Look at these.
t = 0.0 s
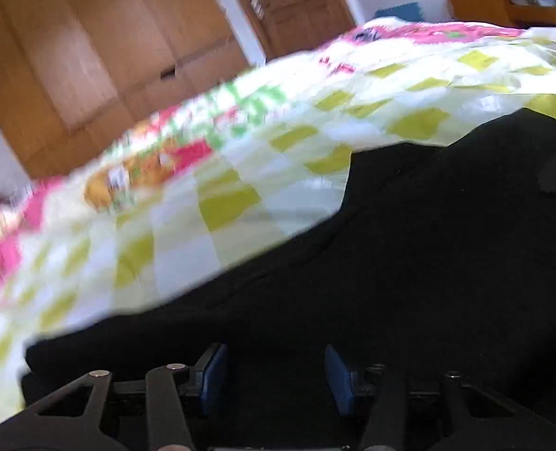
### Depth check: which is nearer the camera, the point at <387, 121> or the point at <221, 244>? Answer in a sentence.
Comparing the point at <387, 121> and the point at <221, 244>, the smaller distance from the camera belongs to the point at <221, 244>.

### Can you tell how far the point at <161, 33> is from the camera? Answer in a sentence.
Measured from the camera, the point at <161, 33> is 1882mm away.

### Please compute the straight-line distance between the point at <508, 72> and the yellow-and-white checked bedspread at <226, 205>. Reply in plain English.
Straight-line distance, the point at <508, 72> to the yellow-and-white checked bedspread at <226, 205>: 409mm.

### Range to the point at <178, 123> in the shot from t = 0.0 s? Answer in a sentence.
The camera sees the point at <178, 123> in the shot from t = 0.0 s at a depth of 964mm.

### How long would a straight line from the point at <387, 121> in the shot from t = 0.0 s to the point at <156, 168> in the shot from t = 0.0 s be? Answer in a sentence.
Taking depth into account, the point at <387, 121> in the shot from t = 0.0 s and the point at <156, 168> in the shot from t = 0.0 s are 436mm apart.

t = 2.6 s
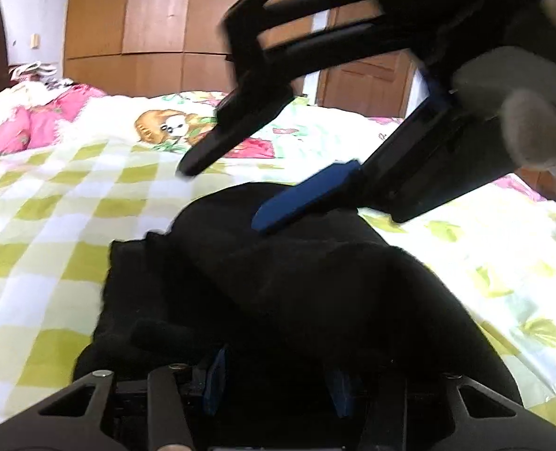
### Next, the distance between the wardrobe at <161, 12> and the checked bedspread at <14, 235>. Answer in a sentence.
The wardrobe at <161, 12> and the checked bedspread at <14, 235> are 2130mm apart.

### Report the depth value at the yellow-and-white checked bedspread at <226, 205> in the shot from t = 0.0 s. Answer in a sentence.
The yellow-and-white checked bedspread at <226, 205> in the shot from t = 0.0 s appears at a camera distance of 329mm.

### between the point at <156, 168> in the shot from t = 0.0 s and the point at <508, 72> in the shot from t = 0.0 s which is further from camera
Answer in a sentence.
Between the point at <508, 72> in the shot from t = 0.0 s and the point at <156, 168> in the shot from t = 0.0 s, the one that lies farther from the camera is the point at <156, 168> in the shot from t = 0.0 s.

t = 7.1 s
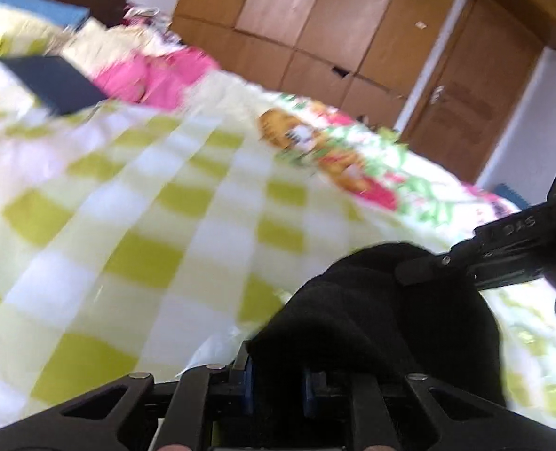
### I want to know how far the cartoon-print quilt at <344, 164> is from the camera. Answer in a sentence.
In this image, the depth of the cartoon-print quilt at <344, 164> is roughly 733mm.

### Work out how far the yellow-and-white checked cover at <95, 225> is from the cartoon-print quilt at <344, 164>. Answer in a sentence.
The yellow-and-white checked cover at <95, 225> and the cartoon-print quilt at <344, 164> sit about 563mm from each other.

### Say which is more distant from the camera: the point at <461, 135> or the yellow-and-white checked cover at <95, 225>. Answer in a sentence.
In this photo, of the point at <461, 135> and the yellow-and-white checked cover at <95, 225>, the more distant one is the point at <461, 135>.

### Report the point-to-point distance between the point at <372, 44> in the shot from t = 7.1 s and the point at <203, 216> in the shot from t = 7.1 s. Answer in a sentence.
The 3D distance between the point at <372, 44> in the shot from t = 7.1 s and the point at <203, 216> in the shot from t = 7.1 s comes to 2140mm.

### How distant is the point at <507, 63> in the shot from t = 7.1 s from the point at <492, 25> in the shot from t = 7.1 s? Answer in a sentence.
Measured in 3D, the distance from the point at <492, 25> in the shot from t = 7.1 s to the point at <507, 63> in the shot from t = 7.1 s is 367mm.

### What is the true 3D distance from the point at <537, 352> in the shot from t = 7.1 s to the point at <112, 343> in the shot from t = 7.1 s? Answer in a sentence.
Measured in 3D, the distance from the point at <537, 352> in the shot from t = 7.1 s to the point at <112, 343> in the shot from t = 7.1 s is 564mm.

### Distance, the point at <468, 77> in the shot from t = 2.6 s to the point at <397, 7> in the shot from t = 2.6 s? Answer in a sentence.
From the point at <468, 77> in the shot from t = 2.6 s to the point at <397, 7> in the shot from t = 2.6 s it is 32mm.

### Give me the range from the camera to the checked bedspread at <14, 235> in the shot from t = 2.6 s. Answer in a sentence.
The distance between the lens and the checked bedspread at <14, 235> in the shot from t = 2.6 s is 296mm.

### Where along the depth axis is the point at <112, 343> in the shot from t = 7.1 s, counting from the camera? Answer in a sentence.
Along the camera's viewing axis, the point at <112, 343> in the shot from t = 7.1 s is 195mm out.

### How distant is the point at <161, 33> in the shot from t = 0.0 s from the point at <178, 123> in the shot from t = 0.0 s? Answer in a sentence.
The distance from the point at <178, 123> in the shot from t = 0.0 s to the point at <161, 33> in the shot from t = 0.0 s is 1373mm.

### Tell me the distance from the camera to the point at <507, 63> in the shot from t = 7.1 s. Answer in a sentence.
Seen from the camera, the point at <507, 63> in the shot from t = 7.1 s lies at a depth of 2385mm.

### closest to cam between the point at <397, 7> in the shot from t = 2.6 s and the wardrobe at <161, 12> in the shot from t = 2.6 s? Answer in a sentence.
Of the point at <397, 7> in the shot from t = 2.6 s and the wardrobe at <161, 12> in the shot from t = 2.6 s, the shallower in depth is the point at <397, 7> in the shot from t = 2.6 s.

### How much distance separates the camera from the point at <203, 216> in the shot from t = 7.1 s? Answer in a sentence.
The picture puts the point at <203, 216> in the shot from t = 7.1 s at a depth of 347mm.

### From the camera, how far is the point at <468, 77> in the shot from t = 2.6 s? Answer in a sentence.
The distance between the lens and the point at <468, 77> in the shot from t = 2.6 s is 95mm.

